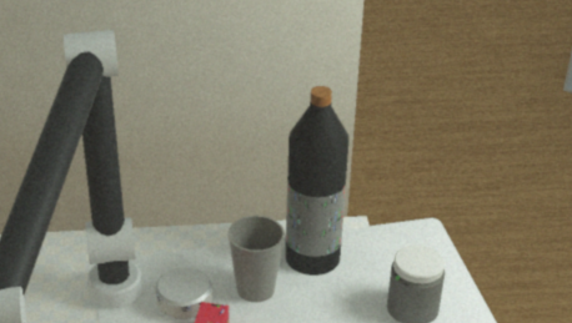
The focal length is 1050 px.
Q1. Tell me the distance from the viewpoint to the bottle at (316, 187).
a) 2.54 meters b) 0.94 meters c) 1.54 meters
A1. c

Q2. Give me the depth of the jar at (416, 284).
a) 1.51 meters b) 4.24 meters c) 2.53 meters
A2. a

Q3. What depth does the camera see the can at (182, 292) at?
a) 1.55 meters b) 1.00 meters
A3. a

Q4. What's the distance from my viewpoint to the spot at pixel (429, 279)?
a) 0.76 meters b) 2.97 meters c) 1.50 meters d) 5.88 meters
A4. c

Q5. Estimate depth: the spot at pixel (110, 225).
a) 8.65 meters b) 4.83 meters c) 2.69 meters d) 1.50 meters
A5. d

Q6. Hey, which is nearer the camera, the spot at pixel (483, 281) or the spot at pixel (5, 242)?
a) the spot at pixel (483, 281) b) the spot at pixel (5, 242)
A6. b

